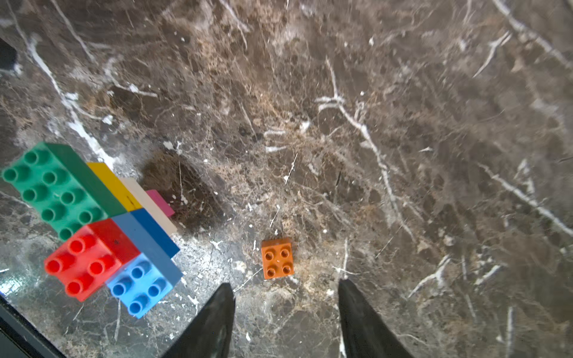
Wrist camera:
Q1. How far is the green brick at <56, 183> laterally from where the fingertips are in m?
A1. Left 0.151 meters

Q2. How far in the gripper's pointing direction does the square orange studded plastic brick at <275, 249> lie beyond the fingertips in m?
A2. About 0.094 meters

Q3. wrist camera: gripper needs up or down to point at the green brick at <56, 183>?
A3. Up

Q4. Which side would I find the square orange studded plastic brick at <275, 249> on relative to my fingers, left or right?
A4. Left

Q5. Report the distance the green brick at <56, 183> lies ahead of the fingertips along the gripper's heading. Measure in m.
A5. About 0.052 meters

